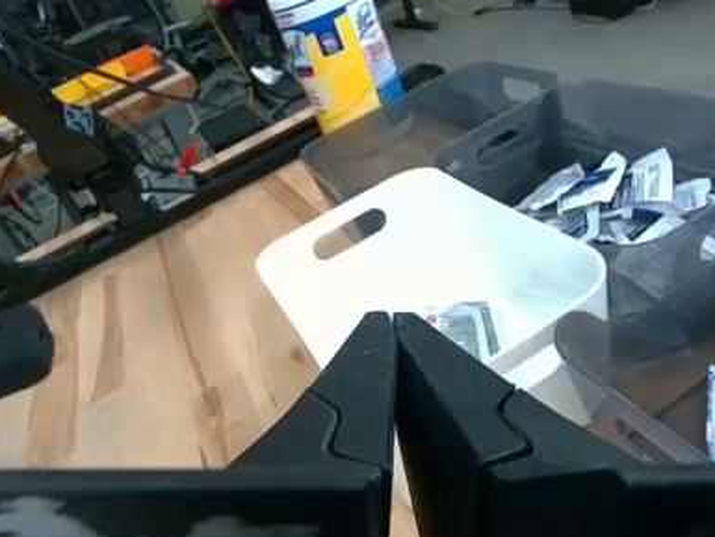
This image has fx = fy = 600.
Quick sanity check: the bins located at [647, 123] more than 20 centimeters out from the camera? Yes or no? Yes
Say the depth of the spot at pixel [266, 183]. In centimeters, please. About 74.2 centimeters.
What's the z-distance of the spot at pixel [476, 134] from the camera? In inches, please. Roughly 17.3 inches.
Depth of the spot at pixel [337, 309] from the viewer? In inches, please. 16.8 inches from the camera.
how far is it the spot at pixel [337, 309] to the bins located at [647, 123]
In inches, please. Straight line: 9.5 inches.
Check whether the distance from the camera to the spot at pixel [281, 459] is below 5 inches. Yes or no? Yes
